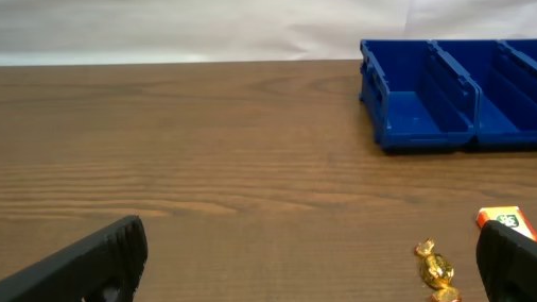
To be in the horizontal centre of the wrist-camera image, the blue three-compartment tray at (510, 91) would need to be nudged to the left.
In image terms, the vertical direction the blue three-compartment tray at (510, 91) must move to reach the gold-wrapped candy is down.
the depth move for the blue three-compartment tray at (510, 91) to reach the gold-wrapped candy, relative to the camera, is closer
